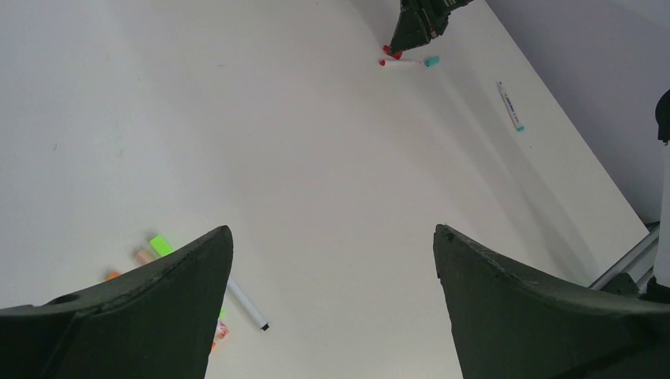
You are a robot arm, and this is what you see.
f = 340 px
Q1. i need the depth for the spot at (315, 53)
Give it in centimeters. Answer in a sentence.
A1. Looking through the camera, the spot at (315, 53) is about 53.8cm away.

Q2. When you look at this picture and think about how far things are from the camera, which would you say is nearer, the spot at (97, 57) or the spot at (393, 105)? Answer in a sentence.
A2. When the spot at (97, 57) and the spot at (393, 105) are compared by distance to the camera, the closer is the spot at (97, 57).

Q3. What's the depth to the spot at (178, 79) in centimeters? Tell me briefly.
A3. The depth of the spot at (178, 79) is 43.9cm.

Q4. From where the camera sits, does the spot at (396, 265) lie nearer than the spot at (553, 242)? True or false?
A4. true

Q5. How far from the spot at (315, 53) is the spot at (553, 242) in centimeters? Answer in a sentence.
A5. In the real scene, the spot at (553, 242) and the spot at (315, 53) are separated by 49.7cm, point to point.

